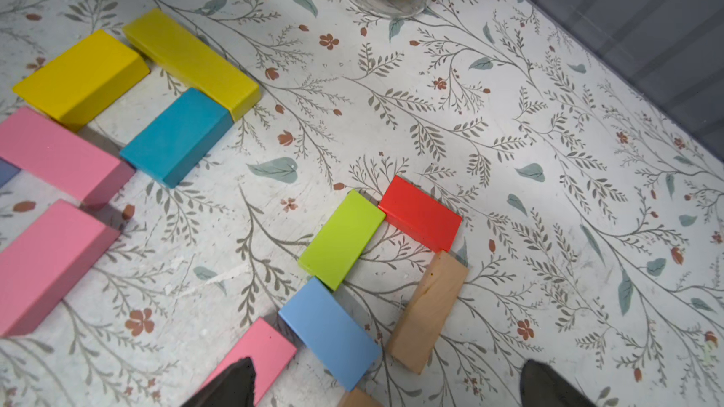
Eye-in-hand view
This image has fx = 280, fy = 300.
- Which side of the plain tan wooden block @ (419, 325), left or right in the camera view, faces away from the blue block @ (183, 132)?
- right
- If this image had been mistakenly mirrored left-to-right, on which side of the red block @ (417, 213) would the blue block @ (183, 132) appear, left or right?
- right
